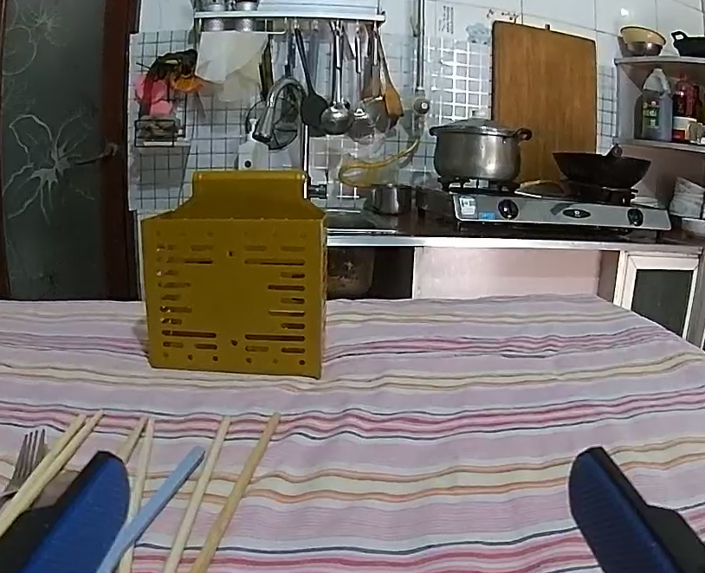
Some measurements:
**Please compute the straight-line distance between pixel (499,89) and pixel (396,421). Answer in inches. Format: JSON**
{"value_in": 63.8}

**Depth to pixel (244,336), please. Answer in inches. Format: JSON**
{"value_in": 17.0}

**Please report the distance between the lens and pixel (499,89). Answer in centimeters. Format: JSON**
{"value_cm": 170.0}

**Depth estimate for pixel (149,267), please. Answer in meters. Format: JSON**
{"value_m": 0.419}

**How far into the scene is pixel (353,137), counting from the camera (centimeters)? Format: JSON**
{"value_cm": 162.0}

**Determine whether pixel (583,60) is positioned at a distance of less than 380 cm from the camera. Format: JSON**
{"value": true}

